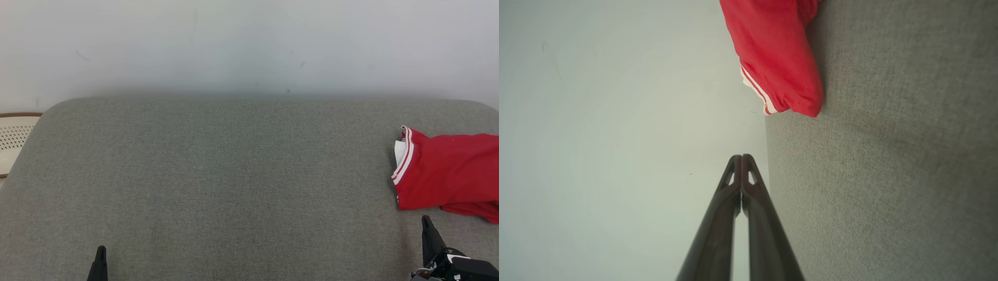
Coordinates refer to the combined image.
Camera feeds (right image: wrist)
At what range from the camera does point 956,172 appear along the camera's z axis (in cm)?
8.1

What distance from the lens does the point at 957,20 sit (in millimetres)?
76

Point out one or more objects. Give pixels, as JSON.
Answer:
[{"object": "garment", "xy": [775, 58]}]
